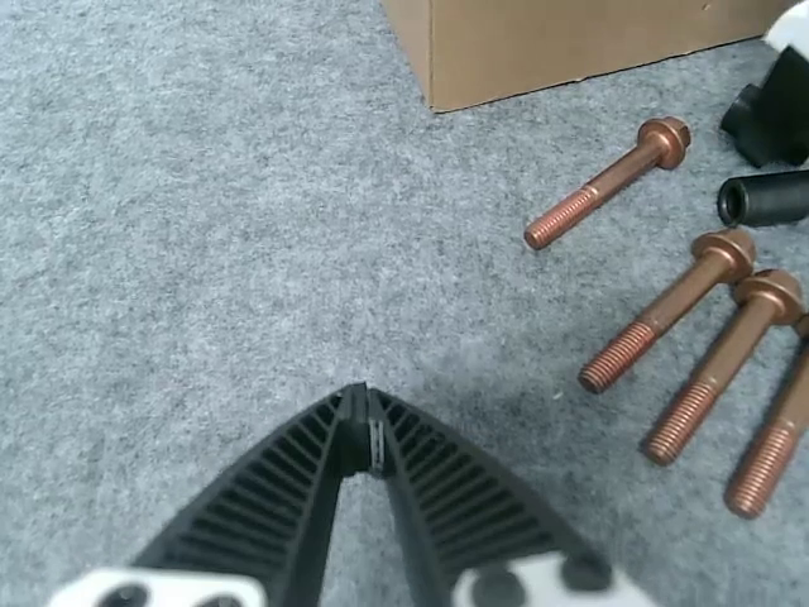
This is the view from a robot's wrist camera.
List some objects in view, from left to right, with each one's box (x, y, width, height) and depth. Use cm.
1. black plastic part: [134, 384, 458, 223]; 8.9 cm
2. cardboard box: [382, 0, 412, 111]; 22.1 cm
3. copper bolt: [525, 118, 166, 132]; 21.5 cm
4. copper bolt: [579, 229, 177, 164]; 19.0 cm
5. copper bolt: [645, 271, 159, 194]; 18.3 cm
6. black cylindrical socket: [718, 171, 91, 55]; 19.6 cm
7. black plastic part: [722, 47, 87, 121]; 20.5 cm
8. copper bolt: [726, 316, 83, 204]; 16.0 cm

